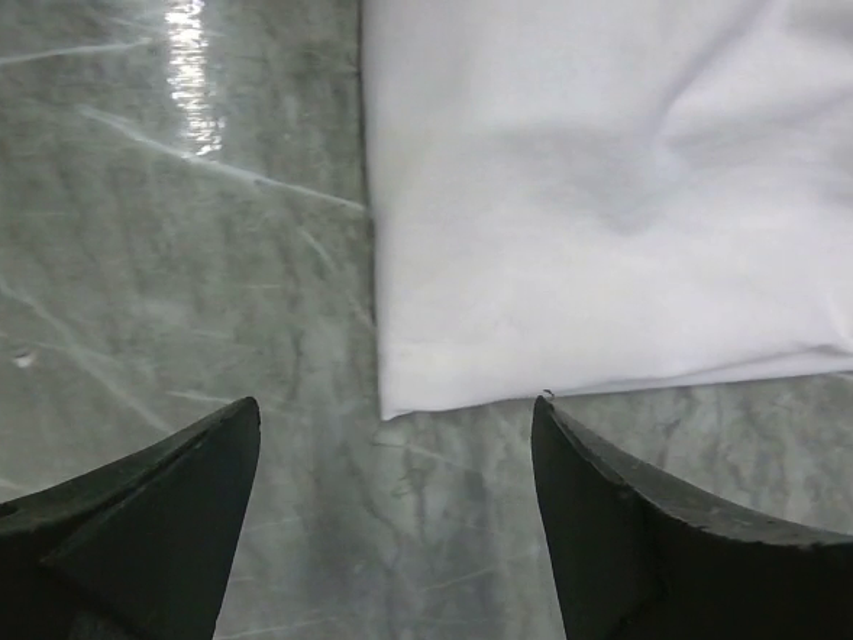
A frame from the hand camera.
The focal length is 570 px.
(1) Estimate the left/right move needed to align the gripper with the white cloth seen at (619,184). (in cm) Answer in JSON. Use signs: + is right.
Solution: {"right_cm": 6.9}
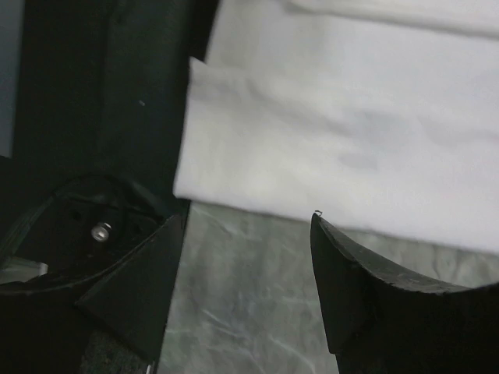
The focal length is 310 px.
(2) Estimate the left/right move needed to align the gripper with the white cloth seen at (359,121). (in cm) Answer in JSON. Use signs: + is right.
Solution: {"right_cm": 7.3}
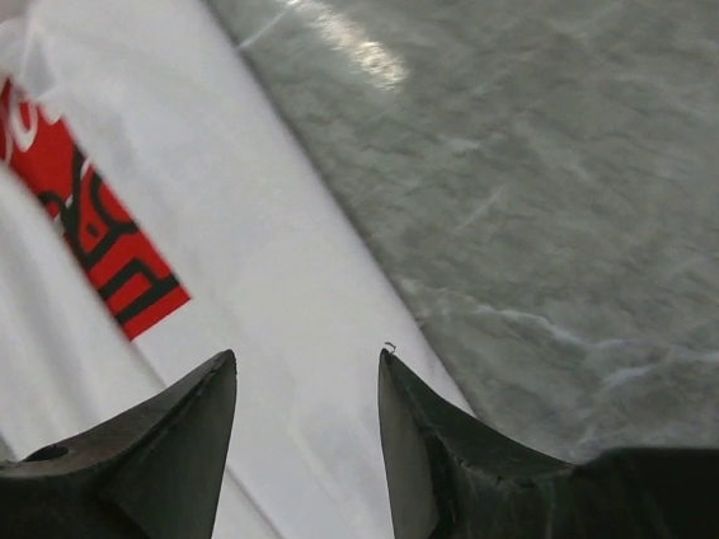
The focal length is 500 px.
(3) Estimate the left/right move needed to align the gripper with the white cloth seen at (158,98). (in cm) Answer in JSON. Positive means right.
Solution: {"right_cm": -7.8}
